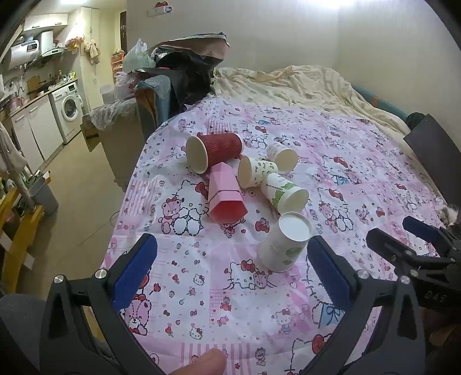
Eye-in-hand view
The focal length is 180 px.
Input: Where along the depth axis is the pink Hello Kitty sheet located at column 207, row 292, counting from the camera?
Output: about 0.22 m
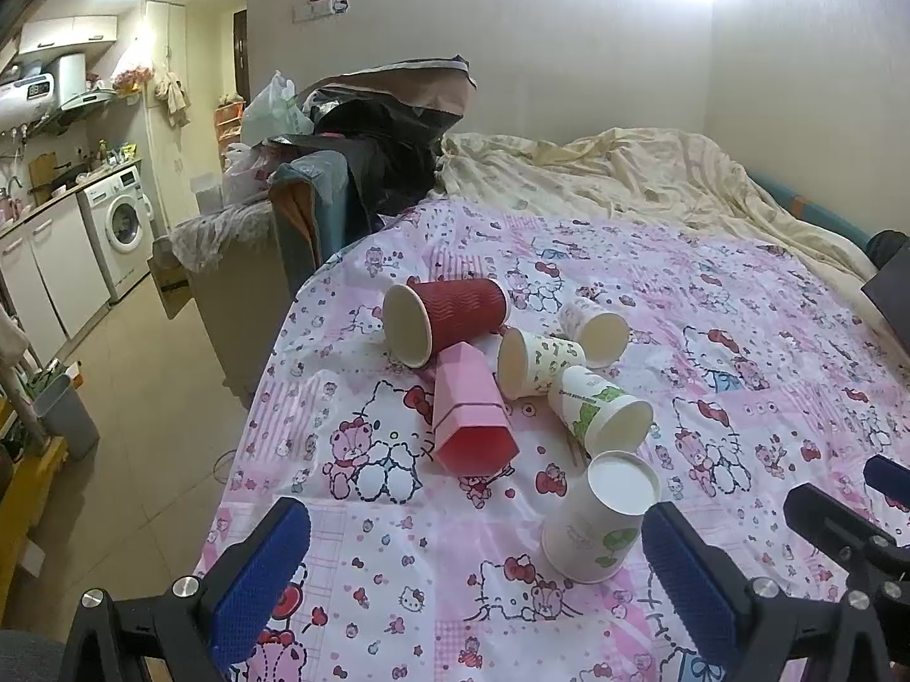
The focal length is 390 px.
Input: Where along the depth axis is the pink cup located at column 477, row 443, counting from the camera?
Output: about 0.30 m
